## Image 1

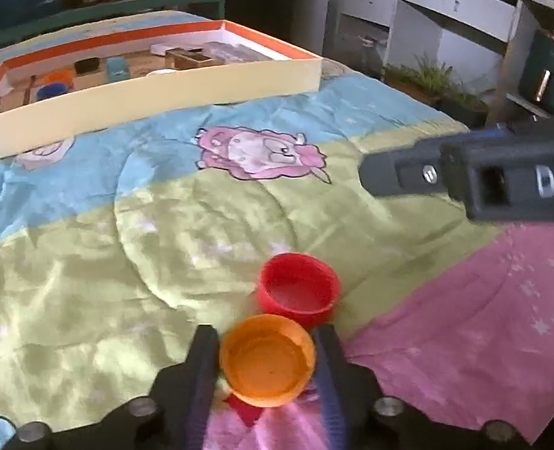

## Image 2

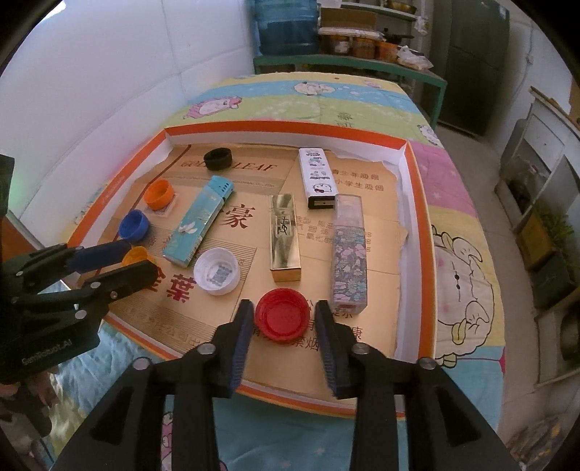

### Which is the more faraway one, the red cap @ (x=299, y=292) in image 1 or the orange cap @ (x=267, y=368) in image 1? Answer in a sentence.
The red cap, it's more distant.

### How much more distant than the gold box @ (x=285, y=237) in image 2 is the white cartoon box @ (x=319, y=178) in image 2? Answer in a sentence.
I'd say 3.8 cm.

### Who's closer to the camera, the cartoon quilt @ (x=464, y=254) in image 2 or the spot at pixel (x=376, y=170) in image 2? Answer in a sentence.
That's the cartoon quilt @ (x=464, y=254) in image 2.

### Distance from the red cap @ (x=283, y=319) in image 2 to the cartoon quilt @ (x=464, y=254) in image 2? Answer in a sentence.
My estimate is 15.8 cm.

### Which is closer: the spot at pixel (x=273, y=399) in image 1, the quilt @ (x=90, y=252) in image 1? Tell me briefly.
The spot at pixel (x=273, y=399) in image 1, it seems.

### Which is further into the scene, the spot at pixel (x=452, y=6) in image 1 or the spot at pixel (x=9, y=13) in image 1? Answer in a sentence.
The spot at pixel (x=452, y=6) in image 1 is deeper.

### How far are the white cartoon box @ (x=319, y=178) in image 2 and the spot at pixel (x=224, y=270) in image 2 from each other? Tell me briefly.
Around 10.5 cm, point to point.

